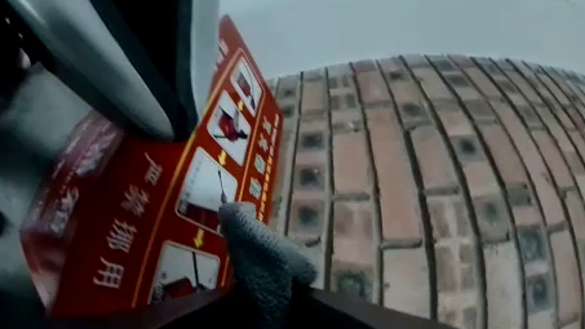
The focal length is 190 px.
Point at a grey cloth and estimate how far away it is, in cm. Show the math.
Pixel: (262, 278)
Endpoints: (236, 284), (316, 273)
Span in the image = √((316 − 236)² + (284 − 273)²) = 81 px
True span ≈ 4.1 cm
Depth = focal length × true span / span in the image = 190 × 4.1 / 81 = 9.6 cm
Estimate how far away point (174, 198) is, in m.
0.130
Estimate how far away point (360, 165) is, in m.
0.261
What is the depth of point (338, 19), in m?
0.328
